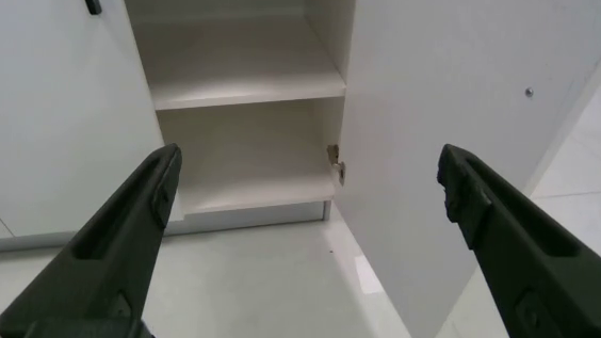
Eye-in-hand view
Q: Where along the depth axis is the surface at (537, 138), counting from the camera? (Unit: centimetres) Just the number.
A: 29.8
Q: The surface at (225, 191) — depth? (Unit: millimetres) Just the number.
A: 829
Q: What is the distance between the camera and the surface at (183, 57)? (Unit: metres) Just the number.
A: 0.756
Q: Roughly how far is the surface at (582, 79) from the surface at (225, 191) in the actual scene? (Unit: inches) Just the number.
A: 27.6
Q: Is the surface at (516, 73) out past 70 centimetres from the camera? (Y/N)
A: N
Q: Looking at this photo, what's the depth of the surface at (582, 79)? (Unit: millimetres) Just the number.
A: 254
